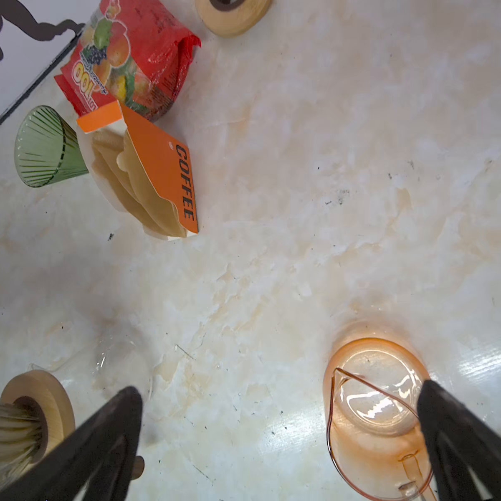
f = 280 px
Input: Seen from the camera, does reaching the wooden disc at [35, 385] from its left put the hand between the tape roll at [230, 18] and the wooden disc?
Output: No.
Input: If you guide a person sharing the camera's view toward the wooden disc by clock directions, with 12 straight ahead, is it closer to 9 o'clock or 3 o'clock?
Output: 9 o'clock.
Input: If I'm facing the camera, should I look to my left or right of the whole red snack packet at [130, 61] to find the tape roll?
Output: Left.
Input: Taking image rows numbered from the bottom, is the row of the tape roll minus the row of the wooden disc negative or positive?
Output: Positive.
